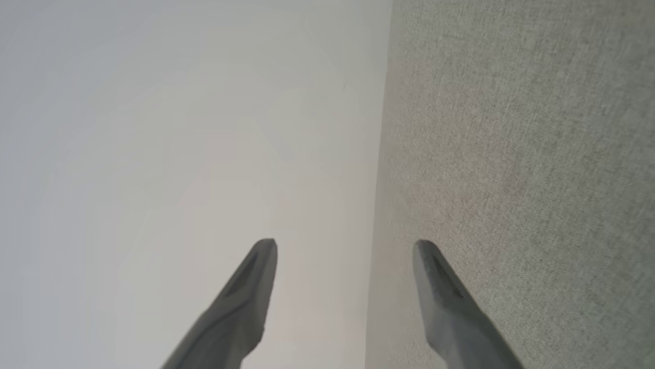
Operator: Am I right that the spot at pixel (440, 87) is closer to the camera than the spot at pixel (160, 99), or not?
1. Yes
2. No
Robot: 1
Operator: how much deeper in the frame is the spot at pixel (207, 210) than the spot at pixel (600, 209)
1. 111 cm
2. 413 cm
3. 214 cm
4. 58 cm
Robot: 4
Operator: distance camera the spot at pixel (591, 121)
1. 24 cm
2. 11 cm
3. 5 cm
Robot: 2
Operator: Say the depth of the spot at pixel (468, 157).
1. 5 cm
2. 3 cm
3. 10 cm
4. 19 cm
Robot: 4
Operator: The spot at pixel (483, 263) is how far from the camera?
1. 18 cm
2. 33 cm
Robot: 1
